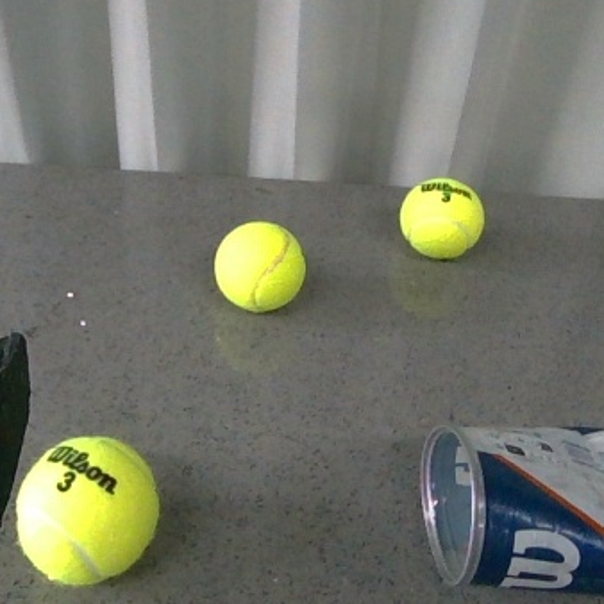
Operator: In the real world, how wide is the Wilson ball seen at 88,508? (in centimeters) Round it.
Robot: Probably around 7 cm.
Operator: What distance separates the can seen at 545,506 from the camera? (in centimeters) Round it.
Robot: Close to 31 cm.
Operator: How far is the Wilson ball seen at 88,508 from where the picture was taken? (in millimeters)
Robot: The camera is 318 mm from the Wilson ball seen at 88,508.
